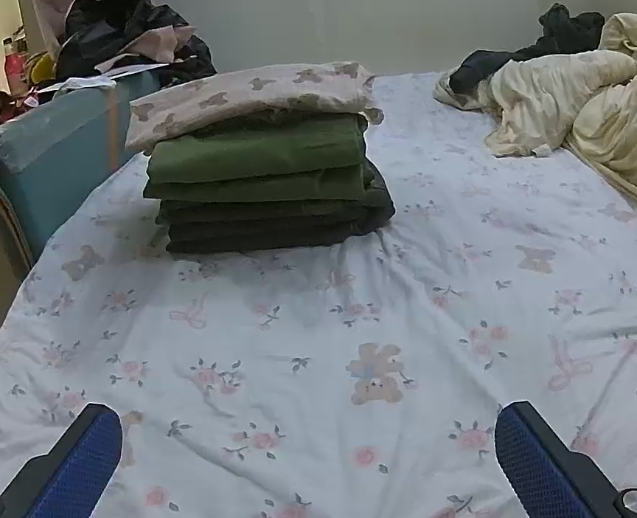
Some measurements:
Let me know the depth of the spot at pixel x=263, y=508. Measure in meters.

0.271 m

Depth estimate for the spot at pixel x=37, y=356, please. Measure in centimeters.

42.1 cm

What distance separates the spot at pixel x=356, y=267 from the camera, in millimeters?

526 mm

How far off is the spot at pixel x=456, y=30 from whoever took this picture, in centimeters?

151.3 cm

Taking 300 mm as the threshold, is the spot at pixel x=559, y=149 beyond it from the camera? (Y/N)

Y

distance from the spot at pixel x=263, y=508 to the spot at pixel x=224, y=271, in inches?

12.6 in

